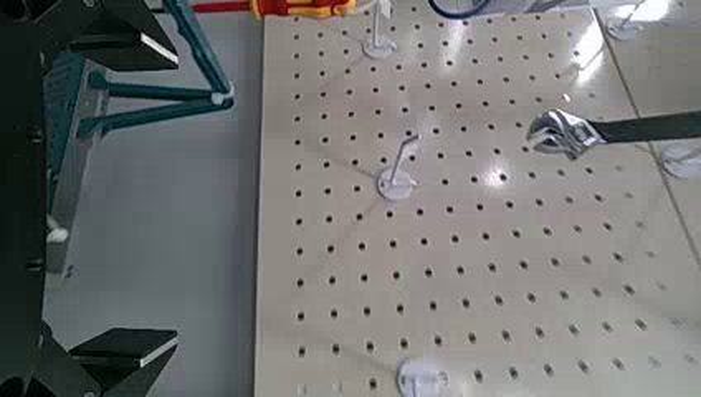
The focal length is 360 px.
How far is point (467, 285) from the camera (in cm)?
31.8
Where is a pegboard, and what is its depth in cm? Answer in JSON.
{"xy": [519, 275], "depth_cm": 32.0}
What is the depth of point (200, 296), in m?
0.352
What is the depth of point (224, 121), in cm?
42.2
